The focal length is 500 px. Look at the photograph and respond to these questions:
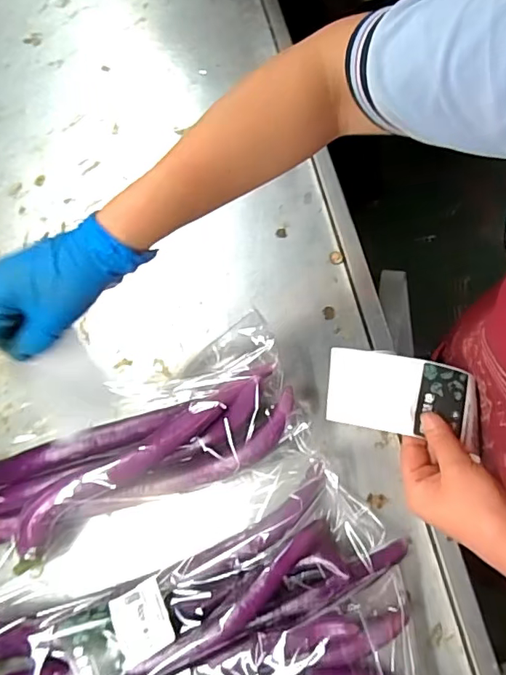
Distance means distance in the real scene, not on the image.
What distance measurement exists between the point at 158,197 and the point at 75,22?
1.915ft

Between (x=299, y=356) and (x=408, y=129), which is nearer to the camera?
(x=408, y=129)

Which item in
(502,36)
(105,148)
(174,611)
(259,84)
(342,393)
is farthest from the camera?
(105,148)

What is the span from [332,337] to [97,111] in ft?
1.488

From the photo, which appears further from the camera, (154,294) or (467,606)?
(154,294)

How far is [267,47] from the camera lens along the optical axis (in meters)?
0.668

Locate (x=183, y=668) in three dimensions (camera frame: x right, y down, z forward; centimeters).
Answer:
(-4.8, 25.8, 45.8)

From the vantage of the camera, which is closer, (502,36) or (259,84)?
(502,36)

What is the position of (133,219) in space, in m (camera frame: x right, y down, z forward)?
(-0.078, -0.087, 0.352)

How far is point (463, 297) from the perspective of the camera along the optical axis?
1.351 m

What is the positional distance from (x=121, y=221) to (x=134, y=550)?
0.360 meters

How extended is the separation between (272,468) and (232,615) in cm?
12.6

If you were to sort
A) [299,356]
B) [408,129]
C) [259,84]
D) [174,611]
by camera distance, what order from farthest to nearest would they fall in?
[299,356] > [174,611] > [259,84] > [408,129]

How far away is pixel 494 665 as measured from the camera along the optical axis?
43.6 cm

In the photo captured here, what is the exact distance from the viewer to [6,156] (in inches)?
27.46

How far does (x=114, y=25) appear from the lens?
72.3 centimetres

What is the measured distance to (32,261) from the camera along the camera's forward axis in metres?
0.365

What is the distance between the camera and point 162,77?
0.674 meters

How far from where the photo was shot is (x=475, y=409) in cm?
40.0

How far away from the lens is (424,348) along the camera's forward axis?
1.344 metres

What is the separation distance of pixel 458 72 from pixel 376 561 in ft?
1.357

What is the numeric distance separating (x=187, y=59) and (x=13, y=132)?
0.260 m

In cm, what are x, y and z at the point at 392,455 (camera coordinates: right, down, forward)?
(14.5, 11.0, 50.0)
